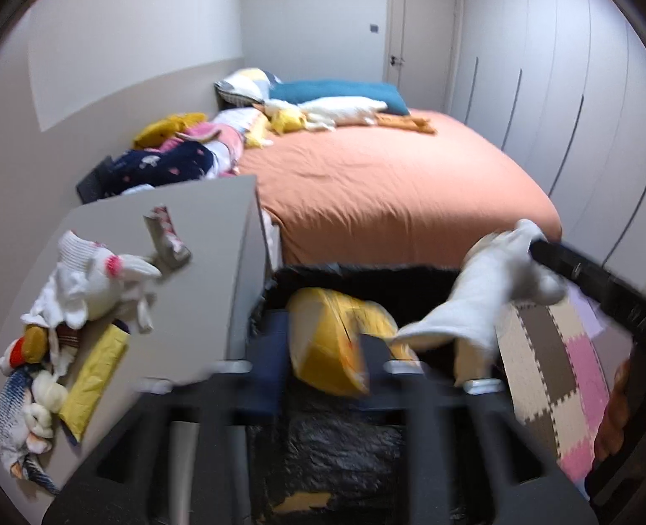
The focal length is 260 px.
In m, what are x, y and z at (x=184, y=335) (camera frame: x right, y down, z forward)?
(-0.134, 0.070, 0.218)

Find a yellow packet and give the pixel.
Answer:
[92,380]

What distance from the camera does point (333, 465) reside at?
35.2 cm

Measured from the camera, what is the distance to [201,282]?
0.26 m

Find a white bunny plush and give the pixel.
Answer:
(96, 278)

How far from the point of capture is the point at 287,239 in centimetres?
87.2

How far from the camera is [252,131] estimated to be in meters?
1.25

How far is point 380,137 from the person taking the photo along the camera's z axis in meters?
1.31

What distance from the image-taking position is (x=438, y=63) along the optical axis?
85.72 inches

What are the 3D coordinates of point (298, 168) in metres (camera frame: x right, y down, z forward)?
(-0.104, -0.393, 1.032)

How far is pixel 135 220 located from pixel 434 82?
3384mm

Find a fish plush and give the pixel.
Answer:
(12, 421)

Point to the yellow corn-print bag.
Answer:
(319,321)

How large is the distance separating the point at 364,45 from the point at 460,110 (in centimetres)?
136.2

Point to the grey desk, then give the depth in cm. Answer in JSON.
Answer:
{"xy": [209, 228], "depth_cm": 32.6}

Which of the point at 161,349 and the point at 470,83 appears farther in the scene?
the point at 470,83

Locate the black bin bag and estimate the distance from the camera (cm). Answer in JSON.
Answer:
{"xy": [339, 455], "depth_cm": 36.5}

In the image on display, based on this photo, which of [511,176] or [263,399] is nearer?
[263,399]

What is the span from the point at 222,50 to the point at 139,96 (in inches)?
51.21

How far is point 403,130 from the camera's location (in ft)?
4.63

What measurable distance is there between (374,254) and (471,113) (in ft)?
8.47

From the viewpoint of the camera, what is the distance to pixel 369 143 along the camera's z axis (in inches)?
49.11

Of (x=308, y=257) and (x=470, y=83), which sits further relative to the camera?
(x=470, y=83)
